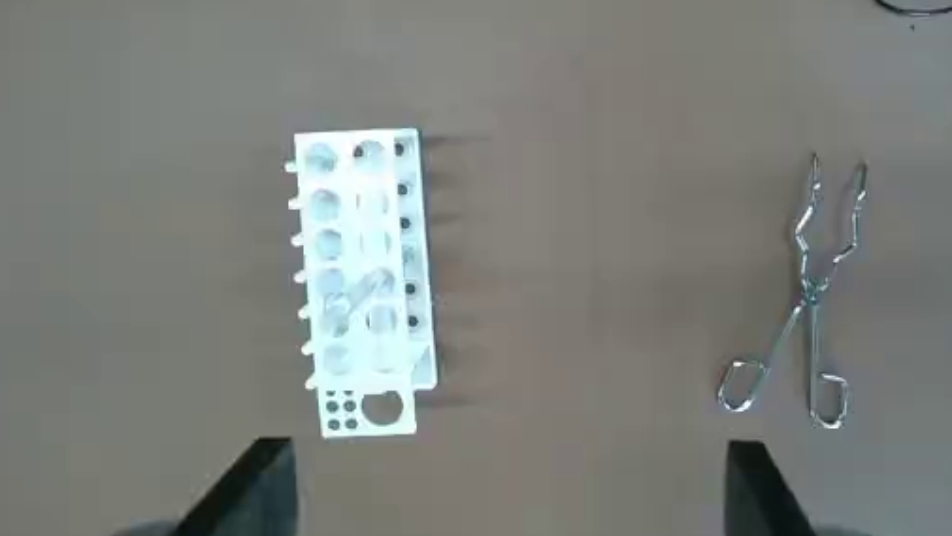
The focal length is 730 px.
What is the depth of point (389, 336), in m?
0.525
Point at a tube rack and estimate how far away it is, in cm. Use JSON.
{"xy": [362, 282], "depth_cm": 52.0}
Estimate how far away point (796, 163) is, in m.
0.601
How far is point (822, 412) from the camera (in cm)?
62.8
